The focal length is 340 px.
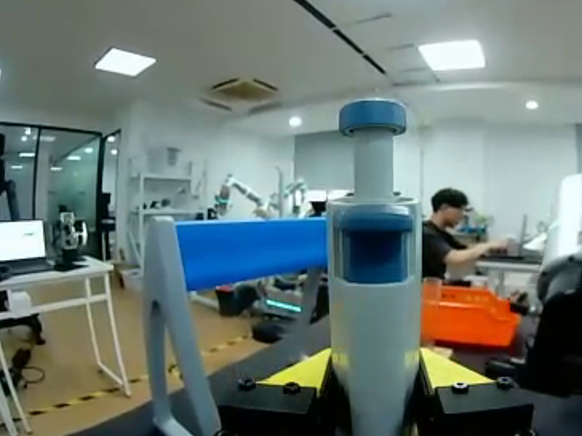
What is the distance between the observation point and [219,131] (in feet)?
18.407

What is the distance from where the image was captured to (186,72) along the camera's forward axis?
372.0 cm

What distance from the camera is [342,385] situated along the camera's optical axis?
9.4 centimetres

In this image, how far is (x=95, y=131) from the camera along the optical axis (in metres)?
5.158

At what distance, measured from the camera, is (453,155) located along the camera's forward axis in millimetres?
4960

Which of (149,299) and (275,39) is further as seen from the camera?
(275,39)

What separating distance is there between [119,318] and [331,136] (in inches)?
186.24

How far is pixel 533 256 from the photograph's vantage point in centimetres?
174.3

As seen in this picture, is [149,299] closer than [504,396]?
No

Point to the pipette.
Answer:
(373, 307)

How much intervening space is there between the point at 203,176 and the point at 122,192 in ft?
4.473

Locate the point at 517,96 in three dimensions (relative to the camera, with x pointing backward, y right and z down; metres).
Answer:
(-3.418, 2.777, -1.610)

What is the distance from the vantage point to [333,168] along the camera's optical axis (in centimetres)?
611.4

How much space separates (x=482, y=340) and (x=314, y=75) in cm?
381.1

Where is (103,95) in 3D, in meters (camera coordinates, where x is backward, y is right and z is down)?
(-4.200, -2.851, -1.741)

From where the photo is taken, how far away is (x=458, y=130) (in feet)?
16.056

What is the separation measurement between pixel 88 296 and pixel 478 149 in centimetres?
532.9

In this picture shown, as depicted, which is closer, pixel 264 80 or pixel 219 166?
pixel 264 80
